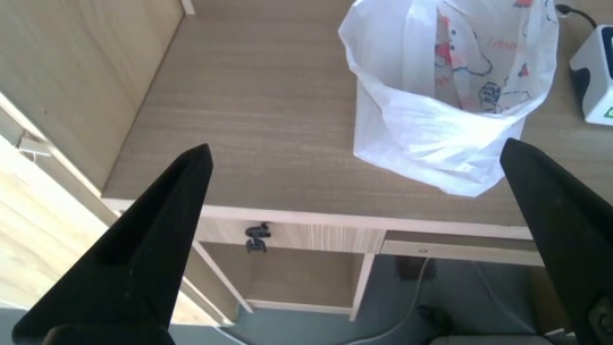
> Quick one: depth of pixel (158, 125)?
45.6 cm
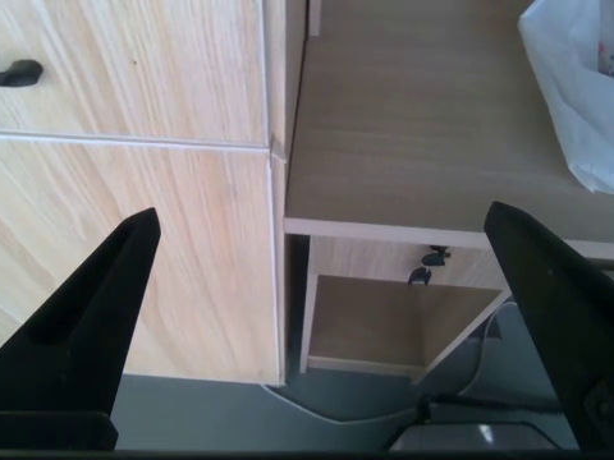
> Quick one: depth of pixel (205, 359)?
79.3 cm
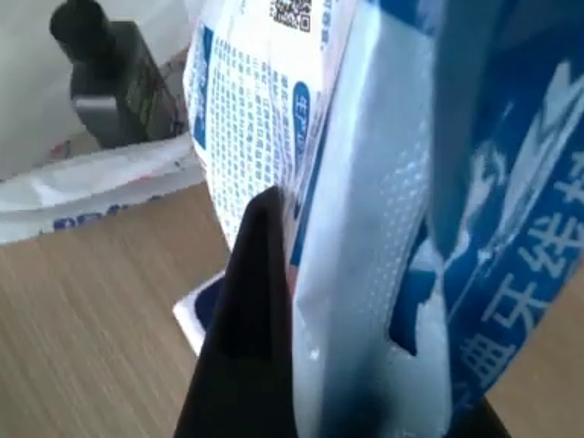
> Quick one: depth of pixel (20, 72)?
38.6 cm
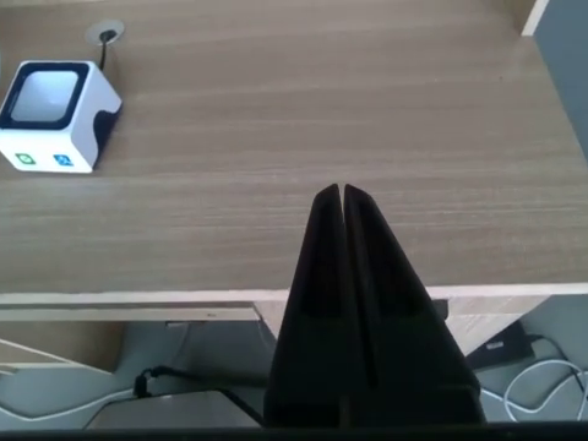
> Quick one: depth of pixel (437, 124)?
43.7 cm
